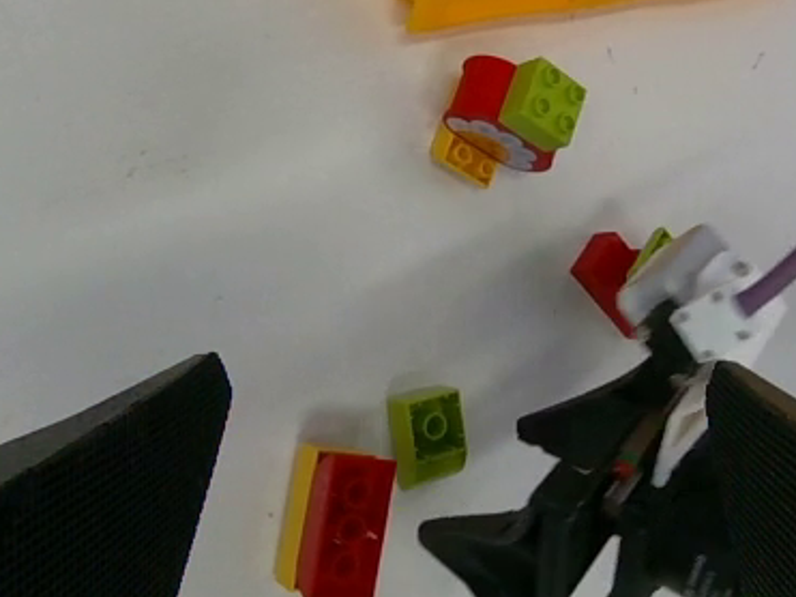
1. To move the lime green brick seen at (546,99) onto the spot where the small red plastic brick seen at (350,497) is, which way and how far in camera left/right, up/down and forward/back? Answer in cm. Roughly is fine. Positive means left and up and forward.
9, -18, -2
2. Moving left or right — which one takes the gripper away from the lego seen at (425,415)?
right
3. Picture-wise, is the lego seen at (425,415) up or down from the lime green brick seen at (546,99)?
down
